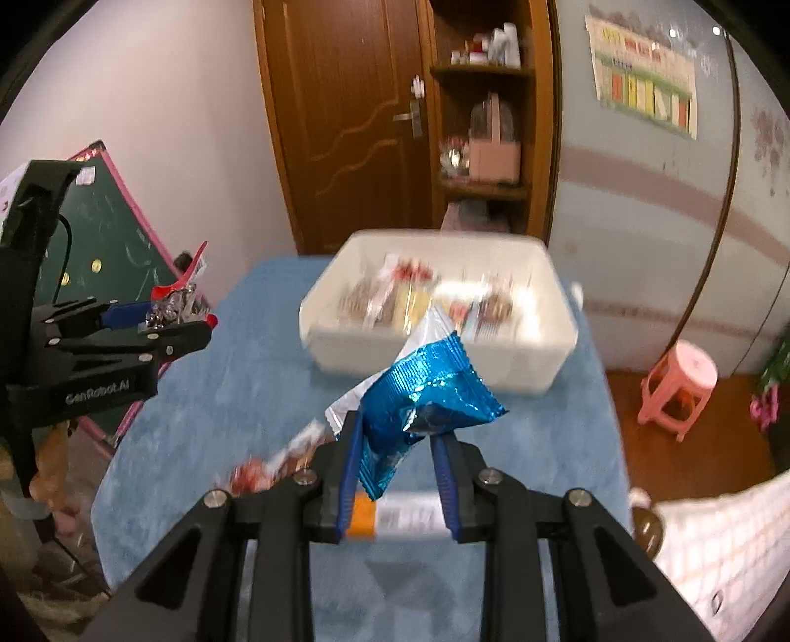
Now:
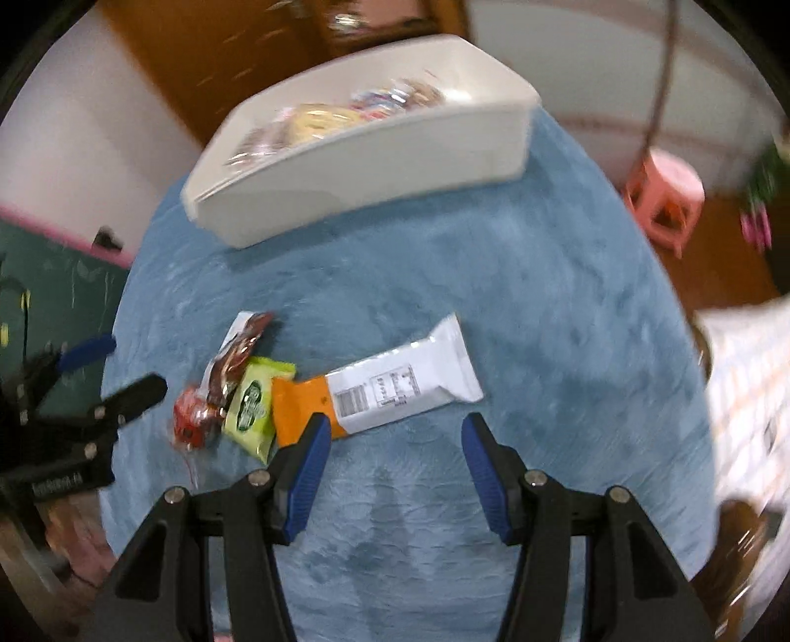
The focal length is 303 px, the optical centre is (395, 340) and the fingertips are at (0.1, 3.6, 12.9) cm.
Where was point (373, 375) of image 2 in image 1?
[407, 509]
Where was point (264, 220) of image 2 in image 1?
[354, 364]
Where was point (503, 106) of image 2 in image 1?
[549, 351]
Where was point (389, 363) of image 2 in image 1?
[419, 502]
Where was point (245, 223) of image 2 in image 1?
[338, 359]
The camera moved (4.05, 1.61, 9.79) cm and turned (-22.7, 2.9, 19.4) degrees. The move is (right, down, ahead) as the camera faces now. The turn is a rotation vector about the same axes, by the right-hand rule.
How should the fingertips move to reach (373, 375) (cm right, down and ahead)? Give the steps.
Match in image 1: (407, 509)
Lens distortion: too large to triangulate
Depth ≈ 16.7 cm
Right of the camera = (x - centre x) × depth / focal length = (373 - 395) × 16.7 / 303 = -1.2 cm
Down from the camera = (y - centre y) × depth / focal length = (375 - 340) × 16.7 / 303 = 1.9 cm
Offset = (right, down, depth) - fingertips = (-1.2, 1.9, 16.7) - (0.1, 3.6, 12.9) = (-1.3, -1.7, 3.8) cm
Is that point where the fingertips would close? no
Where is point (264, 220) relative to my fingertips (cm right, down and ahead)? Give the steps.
Match in image 1: (354, 364)
Lens distortion: too large to triangulate
Depth ≈ 23.5 cm
Right of the camera ≈ -11.6 cm
Down from the camera ≈ -10.6 cm
Offset = (right, down, depth) - fingertips = (-11.6, -10.6, 23.5) - (0.1, 3.6, 12.9) = (-11.7, -14.2, 10.6) cm
Is that point where the fingertips would close? no
